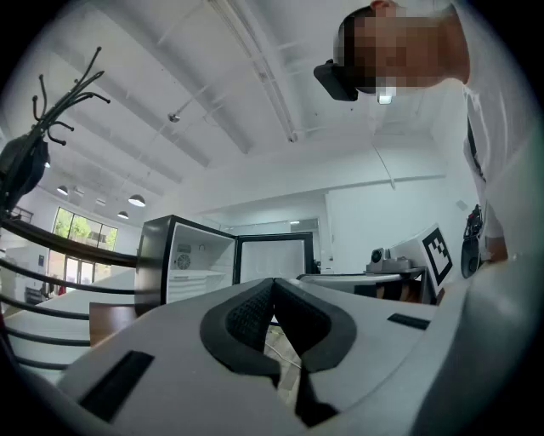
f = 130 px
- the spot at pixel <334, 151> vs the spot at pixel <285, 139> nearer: the spot at pixel <334, 151>
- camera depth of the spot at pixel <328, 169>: 8.0 ft
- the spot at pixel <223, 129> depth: 8.4 ft
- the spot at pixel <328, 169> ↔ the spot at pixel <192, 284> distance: 9.2 ft
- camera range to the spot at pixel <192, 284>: 2.4 ft
